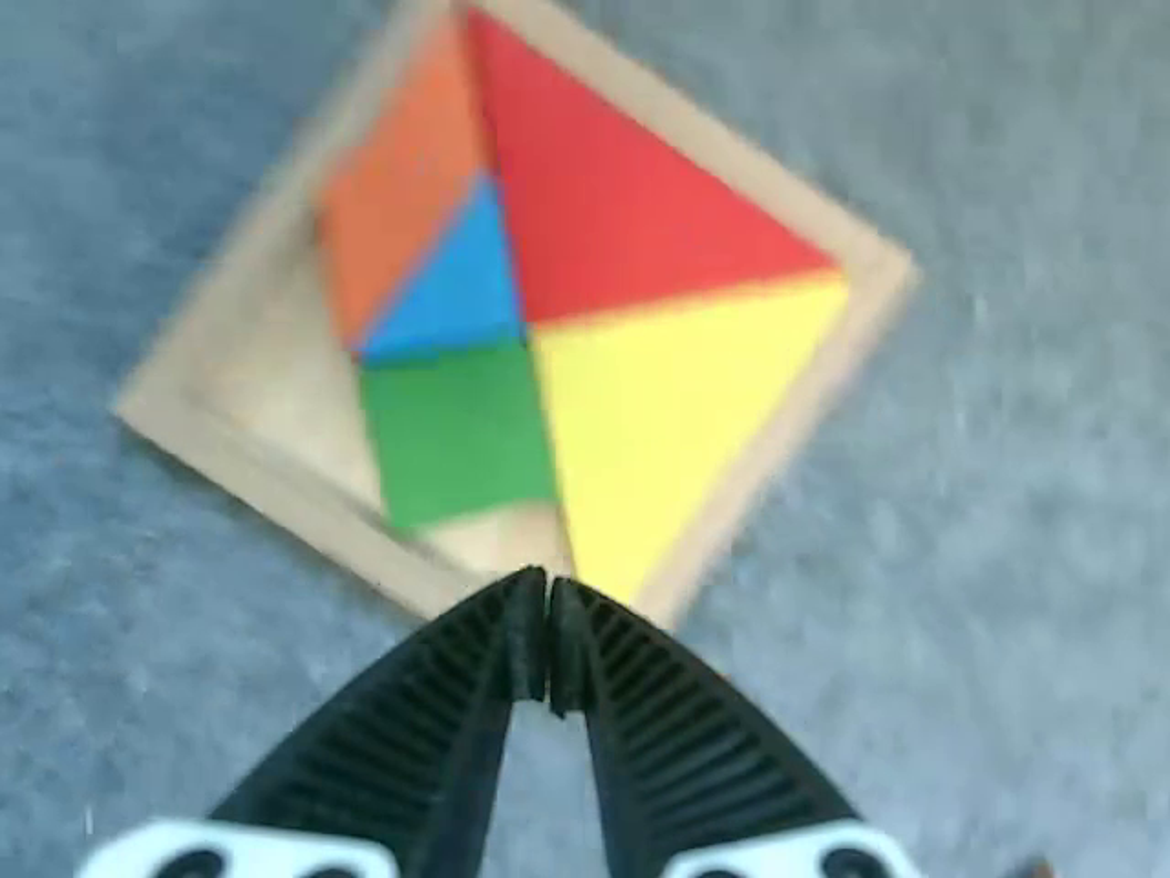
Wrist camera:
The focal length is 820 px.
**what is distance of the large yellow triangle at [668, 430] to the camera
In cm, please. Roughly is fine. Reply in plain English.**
In camera coordinates, the large yellow triangle at [668, 430] has a depth of 17 centimeters.

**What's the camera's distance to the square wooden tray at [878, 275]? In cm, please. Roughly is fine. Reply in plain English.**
In this image, the depth of the square wooden tray at [878, 275] is roughly 18 centimeters.

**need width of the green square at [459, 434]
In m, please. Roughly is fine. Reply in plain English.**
Width-wise, the green square at [459, 434] comes in at 0.03 meters.

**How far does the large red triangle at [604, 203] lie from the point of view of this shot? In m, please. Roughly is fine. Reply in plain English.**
The large red triangle at [604, 203] sits 0.17 meters from the camera.

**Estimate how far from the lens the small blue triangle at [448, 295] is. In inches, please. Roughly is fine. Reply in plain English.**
The depth of the small blue triangle at [448, 295] is 7 inches.

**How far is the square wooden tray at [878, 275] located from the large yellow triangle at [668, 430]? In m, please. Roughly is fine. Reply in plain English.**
distance from the square wooden tray at [878, 275] to the large yellow triangle at [668, 430] is roughly 0.06 meters

